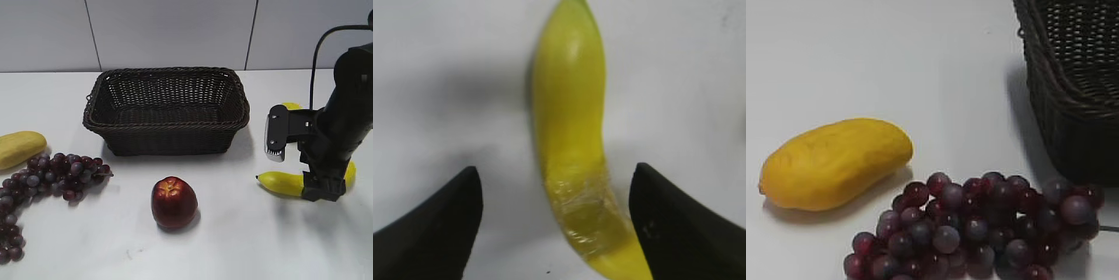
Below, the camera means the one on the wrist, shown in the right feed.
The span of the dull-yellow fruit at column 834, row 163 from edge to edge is 6.0 centimeters.
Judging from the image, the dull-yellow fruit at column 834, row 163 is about 11.6 centimeters long.
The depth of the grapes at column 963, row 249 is 40.1 centimeters.
